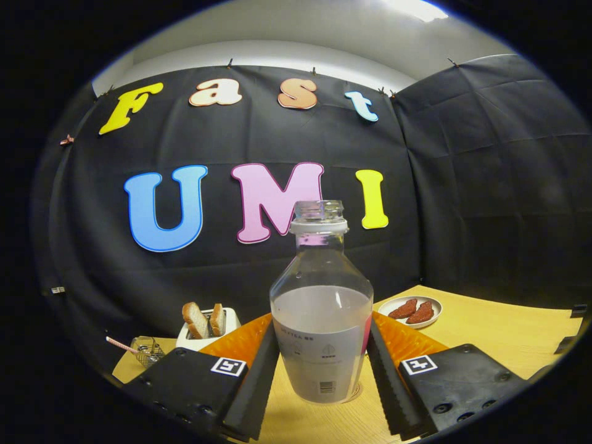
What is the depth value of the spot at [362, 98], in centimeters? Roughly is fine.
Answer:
102 centimeters
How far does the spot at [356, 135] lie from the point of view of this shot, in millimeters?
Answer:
923 millimeters
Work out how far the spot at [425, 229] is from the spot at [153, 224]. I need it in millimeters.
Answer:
1308 millimeters
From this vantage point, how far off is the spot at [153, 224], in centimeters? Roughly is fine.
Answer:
55 centimeters
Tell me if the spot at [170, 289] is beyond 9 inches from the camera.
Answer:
yes
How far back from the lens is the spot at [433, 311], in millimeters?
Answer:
447 millimeters
